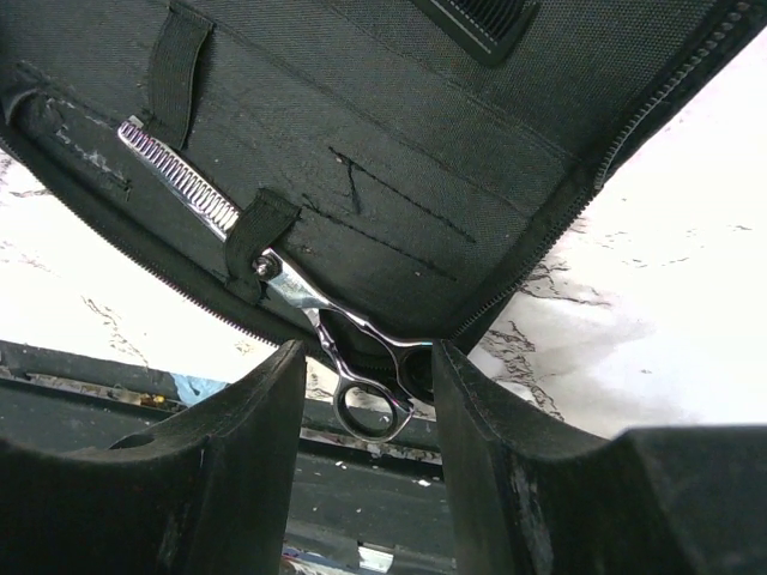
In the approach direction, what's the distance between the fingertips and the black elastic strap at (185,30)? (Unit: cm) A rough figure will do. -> Close to 8 cm.
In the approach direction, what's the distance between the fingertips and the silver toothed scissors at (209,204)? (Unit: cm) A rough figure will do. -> Close to 5 cm.
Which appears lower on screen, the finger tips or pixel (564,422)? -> Pixel (564,422) is lower in the frame.
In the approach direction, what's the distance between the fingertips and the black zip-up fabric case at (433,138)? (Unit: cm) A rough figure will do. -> Close to 4 cm.
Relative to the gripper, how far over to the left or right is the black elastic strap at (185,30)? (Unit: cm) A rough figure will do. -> Roughly 6 cm to the left for the black elastic strap at (185,30).
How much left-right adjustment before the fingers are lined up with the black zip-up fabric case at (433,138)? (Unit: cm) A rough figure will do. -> Looks like 2 cm to the right.
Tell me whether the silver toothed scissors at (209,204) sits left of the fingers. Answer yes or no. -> yes
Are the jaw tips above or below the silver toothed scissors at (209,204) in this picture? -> In the picture, the jaw tips are below the silver toothed scissors at (209,204).
